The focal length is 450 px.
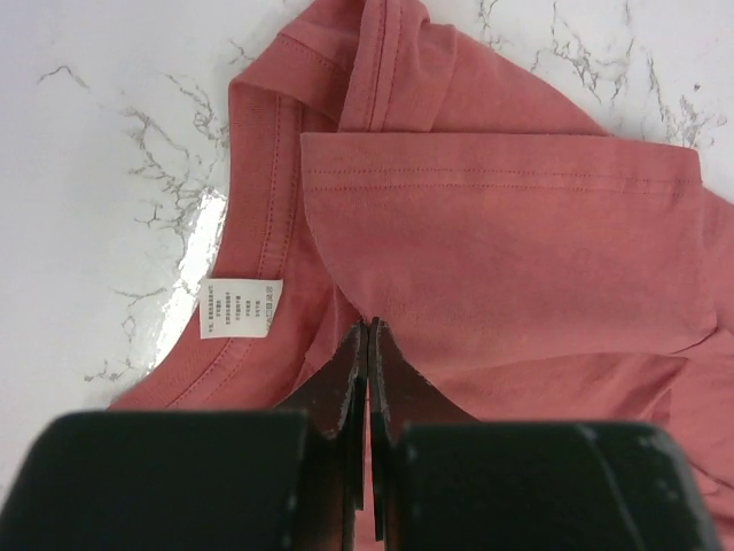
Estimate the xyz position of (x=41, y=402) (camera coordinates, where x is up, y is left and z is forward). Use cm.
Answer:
(-5.3, 14.1, 18.9)

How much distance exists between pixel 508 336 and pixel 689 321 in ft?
0.367

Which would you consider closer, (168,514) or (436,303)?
(168,514)

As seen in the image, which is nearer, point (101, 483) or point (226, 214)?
point (101, 483)

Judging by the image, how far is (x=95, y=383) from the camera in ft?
0.633

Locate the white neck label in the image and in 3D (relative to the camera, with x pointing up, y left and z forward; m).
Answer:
[239,308], at (-0.014, 0.060, 0.199)

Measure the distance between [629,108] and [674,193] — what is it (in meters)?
0.048

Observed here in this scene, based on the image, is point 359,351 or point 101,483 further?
point 359,351

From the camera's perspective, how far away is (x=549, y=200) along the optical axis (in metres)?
0.206

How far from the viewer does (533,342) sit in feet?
0.698

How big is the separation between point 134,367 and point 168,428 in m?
0.185

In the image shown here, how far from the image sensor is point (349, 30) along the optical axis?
0.180m

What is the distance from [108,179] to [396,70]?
12.3 cm

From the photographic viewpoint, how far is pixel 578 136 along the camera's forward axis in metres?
0.204

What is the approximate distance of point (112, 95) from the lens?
0.173 metres

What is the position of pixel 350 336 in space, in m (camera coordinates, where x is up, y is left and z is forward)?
(-0.017, 0.007, 0.130)

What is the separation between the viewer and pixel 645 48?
0.219 m

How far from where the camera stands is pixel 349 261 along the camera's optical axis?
7.33 inches
